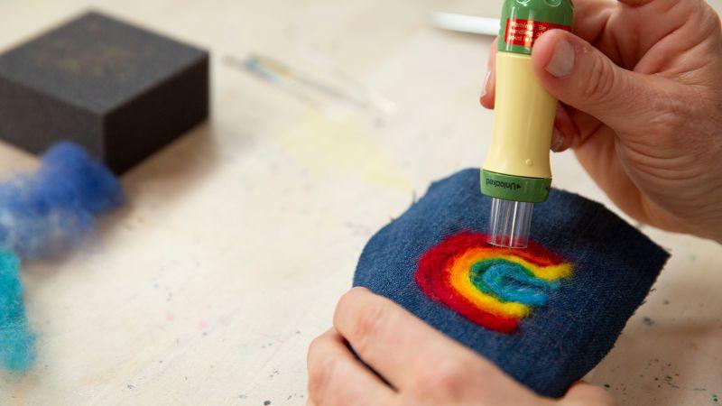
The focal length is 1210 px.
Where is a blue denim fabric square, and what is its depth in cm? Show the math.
Location: (549, 324)
Endpoints: (367, 245), (638, 305)
Size in the image = √((638 - 367)² + (305 - 245)²) = 278 px
True size ≈ 11.0 cm
Depth = focal length · true size / size in the image = 1210 · 11.0 / 278 = 47.9 cm
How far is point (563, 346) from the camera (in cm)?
45.0
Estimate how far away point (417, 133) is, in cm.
68.0
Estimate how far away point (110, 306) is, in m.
0.536
